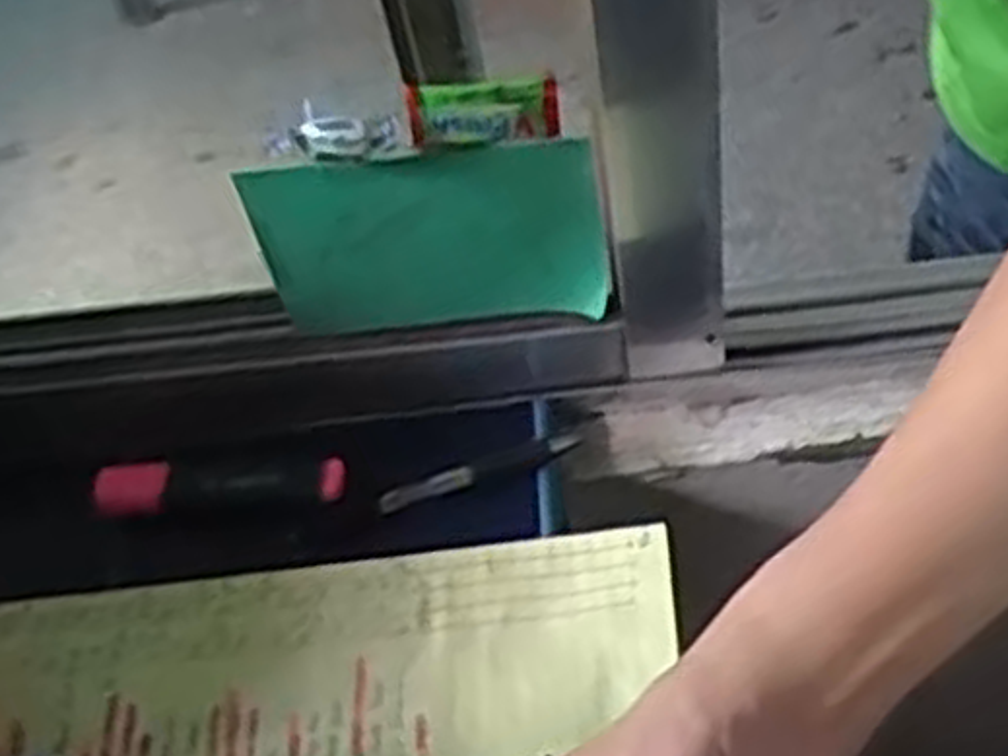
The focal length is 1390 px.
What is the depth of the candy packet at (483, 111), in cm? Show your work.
Edge pixels: (406, 116), (560, 106)
Real size: about 6.1 cm
Apparent size = sqrt((560 - 406)^2 + (116 - 106)^2) = 154 px
Depth = focal length * real size / apparent size = 1390 * 6.1 / 154 = 55.1 cm
